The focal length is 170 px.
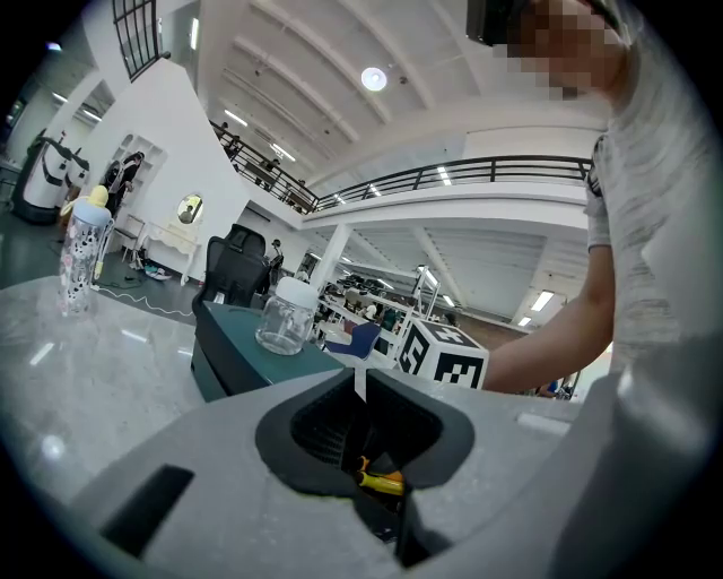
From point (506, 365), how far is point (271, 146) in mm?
7940

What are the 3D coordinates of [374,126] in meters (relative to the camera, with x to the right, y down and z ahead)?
(0.374, -4.876, 4.166)

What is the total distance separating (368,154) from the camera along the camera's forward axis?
418.4 centimetres

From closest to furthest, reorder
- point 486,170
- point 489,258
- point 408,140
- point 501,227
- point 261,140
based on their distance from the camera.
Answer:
point 501,227 < point 486,170 < point 489,258 < point 408,140 < point 261,140

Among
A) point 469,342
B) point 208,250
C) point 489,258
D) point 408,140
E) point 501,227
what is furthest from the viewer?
point 408,140

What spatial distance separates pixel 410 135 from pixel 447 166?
1927mm

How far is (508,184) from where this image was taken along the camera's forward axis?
4.413 ft

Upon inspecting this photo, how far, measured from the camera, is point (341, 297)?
3.288 meters

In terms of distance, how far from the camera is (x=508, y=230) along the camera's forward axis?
59.20 inches

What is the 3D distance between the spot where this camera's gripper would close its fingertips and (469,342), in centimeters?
10.2

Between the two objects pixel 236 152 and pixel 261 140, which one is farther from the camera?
pixel 261 140

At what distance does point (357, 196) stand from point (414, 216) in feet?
7.259

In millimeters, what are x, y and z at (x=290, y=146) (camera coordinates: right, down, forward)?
(-2785, -5326, 5291)

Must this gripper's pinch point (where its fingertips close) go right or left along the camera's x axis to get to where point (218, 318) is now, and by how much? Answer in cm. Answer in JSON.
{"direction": "left", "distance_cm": 22.8}

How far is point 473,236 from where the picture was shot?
2445mm

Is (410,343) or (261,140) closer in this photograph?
(410,343)

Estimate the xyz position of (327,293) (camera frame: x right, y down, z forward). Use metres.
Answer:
(-0.709, 0.209, 3.360)

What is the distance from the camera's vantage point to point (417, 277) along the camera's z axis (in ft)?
6.890

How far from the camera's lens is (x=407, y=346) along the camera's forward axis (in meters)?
0.181

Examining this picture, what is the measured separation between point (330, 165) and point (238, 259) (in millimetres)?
6258

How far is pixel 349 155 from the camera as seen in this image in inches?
193.84

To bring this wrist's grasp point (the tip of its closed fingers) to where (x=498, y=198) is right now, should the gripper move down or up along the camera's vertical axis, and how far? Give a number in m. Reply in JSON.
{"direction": "up", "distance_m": 0.988}

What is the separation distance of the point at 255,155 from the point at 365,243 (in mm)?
4522

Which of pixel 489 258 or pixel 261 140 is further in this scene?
pixel 261 140

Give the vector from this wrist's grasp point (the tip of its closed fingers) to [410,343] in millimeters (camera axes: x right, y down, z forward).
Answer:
(44, 12, 65)

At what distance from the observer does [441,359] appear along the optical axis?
0.126 metres

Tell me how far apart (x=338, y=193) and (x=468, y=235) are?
3718mm
